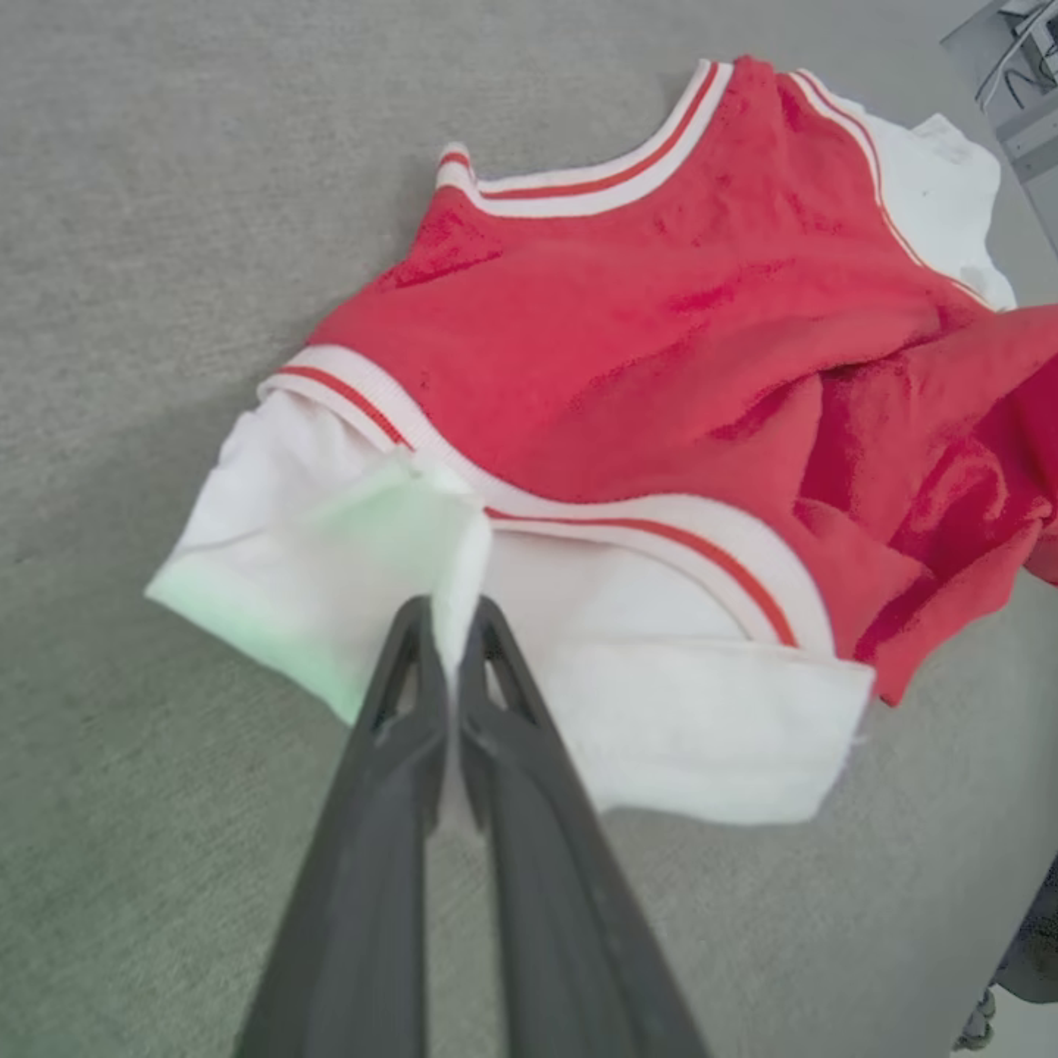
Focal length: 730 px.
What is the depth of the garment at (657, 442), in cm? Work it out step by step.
Real size ≈ 20.7 cm
Edges: (410, 251), (927, 651)
Apparent size = √((927 - 410)² + (651 - 251)²) = 654 px
Depth = focal length · real size / apparent size = 730 · 20.7 / 654 = 23.1 cm
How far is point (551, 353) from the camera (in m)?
0.204
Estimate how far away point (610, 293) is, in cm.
21.8
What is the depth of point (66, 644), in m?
0.141
